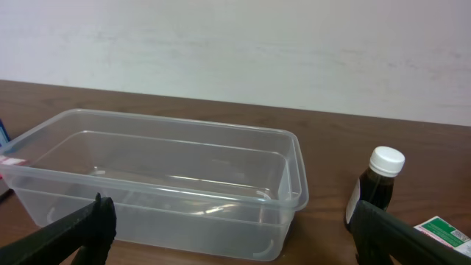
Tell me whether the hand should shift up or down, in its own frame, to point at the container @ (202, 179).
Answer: down
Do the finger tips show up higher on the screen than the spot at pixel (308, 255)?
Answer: yes
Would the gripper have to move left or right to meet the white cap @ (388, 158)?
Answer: right
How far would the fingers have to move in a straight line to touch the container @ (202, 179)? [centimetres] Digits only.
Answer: 27.0
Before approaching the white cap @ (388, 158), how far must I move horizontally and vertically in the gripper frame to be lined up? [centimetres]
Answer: right by 16.0; down by 5.6
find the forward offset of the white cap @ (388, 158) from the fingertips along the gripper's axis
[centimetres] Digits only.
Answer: 14.1
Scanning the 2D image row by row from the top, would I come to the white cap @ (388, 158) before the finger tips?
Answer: yes
